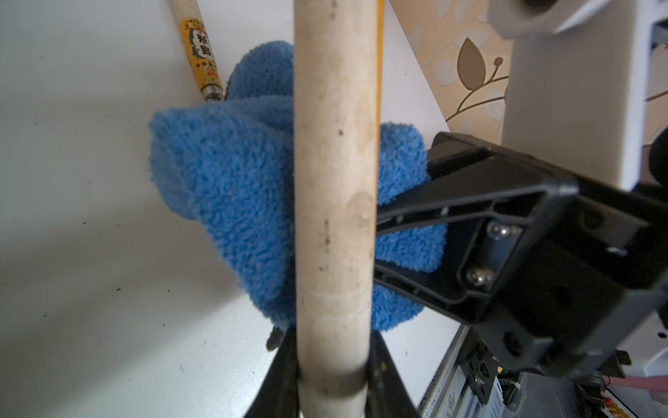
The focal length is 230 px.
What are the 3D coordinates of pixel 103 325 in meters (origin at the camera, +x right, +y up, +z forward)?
(-0.139, -0.066, 0.141)

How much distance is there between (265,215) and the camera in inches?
2.85

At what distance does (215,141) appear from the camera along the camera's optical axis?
66 mm

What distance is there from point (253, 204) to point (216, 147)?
0.018 metres

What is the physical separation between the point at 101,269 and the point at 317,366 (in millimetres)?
163

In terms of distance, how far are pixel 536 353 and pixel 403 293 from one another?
0.170 ft

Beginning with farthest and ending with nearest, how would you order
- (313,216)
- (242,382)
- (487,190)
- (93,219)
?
(242,382) > (93,219) > (487,190) > (313,216)

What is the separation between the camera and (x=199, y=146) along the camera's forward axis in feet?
0.208

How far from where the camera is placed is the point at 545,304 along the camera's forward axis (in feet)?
0.286

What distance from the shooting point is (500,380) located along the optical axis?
0.377 metres

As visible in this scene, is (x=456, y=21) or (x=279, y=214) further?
(x=456, y=21)

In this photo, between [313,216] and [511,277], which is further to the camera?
[511,277]

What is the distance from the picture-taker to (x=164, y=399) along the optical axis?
14.7cm

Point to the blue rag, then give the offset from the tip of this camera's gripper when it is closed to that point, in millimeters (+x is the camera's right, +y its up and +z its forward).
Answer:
[235, 188], offset (-29, 56, -28)

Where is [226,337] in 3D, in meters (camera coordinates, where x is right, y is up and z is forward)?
(-0.080, -0.091, 0.175)

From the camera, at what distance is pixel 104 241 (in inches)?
5.94

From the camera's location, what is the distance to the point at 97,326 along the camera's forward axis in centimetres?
13.9
